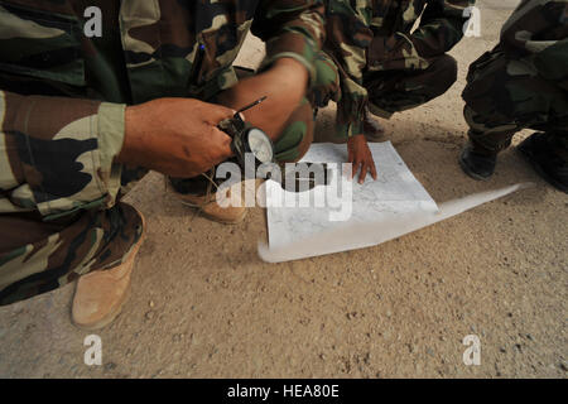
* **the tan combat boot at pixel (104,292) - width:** 95 millimeters.
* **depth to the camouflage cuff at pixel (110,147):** 469 millimeters.
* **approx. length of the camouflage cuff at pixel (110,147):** 136 millimeters.
